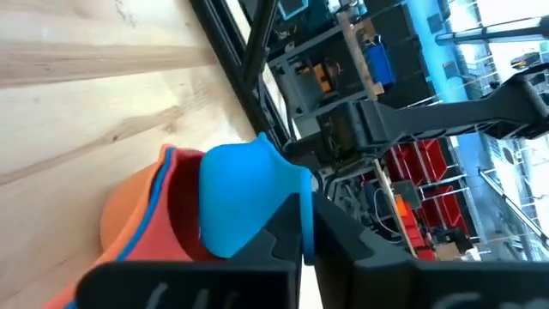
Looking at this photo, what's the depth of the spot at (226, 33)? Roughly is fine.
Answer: 0.4 meters
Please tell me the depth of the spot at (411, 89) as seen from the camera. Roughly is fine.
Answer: 3.5 meters
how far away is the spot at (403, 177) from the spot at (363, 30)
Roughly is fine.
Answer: 2.1 meters
